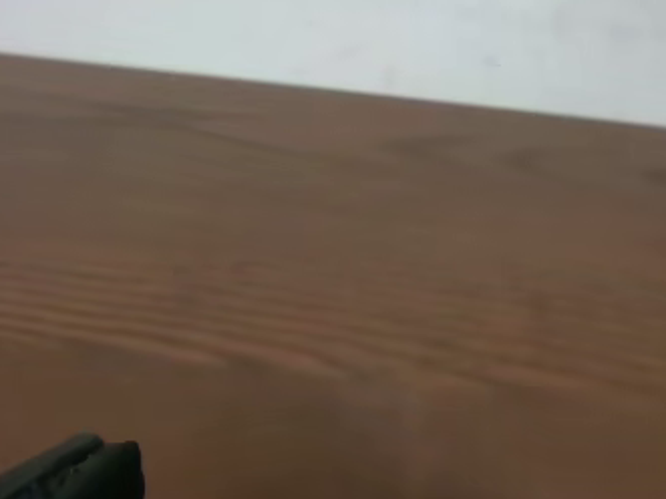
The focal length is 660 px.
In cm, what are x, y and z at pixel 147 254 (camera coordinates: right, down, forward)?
(-10.5, 0.3, 40.5)

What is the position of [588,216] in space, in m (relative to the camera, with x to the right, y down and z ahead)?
(0.181, -0.023, 0.441)

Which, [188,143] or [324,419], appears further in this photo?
[188,143]

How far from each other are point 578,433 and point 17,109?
0.493 metres

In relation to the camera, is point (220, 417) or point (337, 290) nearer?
point (220, 417)

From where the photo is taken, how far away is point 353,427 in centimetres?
29.8

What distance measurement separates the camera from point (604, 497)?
263 mm

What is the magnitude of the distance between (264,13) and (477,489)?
0.458 m

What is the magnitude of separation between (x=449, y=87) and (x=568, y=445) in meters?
0.386

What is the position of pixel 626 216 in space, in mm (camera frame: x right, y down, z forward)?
(211, -24, 442)

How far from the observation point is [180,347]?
0.342m

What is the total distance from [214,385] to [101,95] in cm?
36.0

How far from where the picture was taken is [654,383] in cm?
31.4

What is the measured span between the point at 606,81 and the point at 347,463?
0.438m

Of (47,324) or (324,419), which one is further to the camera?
(47,324)

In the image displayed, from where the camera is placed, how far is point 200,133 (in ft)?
1.754

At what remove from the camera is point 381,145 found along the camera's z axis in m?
0.525

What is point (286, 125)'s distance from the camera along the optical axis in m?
0.548

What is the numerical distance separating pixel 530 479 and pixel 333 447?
86 millimetres

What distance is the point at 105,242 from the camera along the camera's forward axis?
0.415m

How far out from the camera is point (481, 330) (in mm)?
347

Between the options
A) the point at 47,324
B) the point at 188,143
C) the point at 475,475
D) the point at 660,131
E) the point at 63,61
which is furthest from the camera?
the point at 63,61

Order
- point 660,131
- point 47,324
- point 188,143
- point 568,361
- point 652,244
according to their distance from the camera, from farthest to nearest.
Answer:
point 660,131 > point 188,143 > point 652,244 > point 47,324 > point 568,361
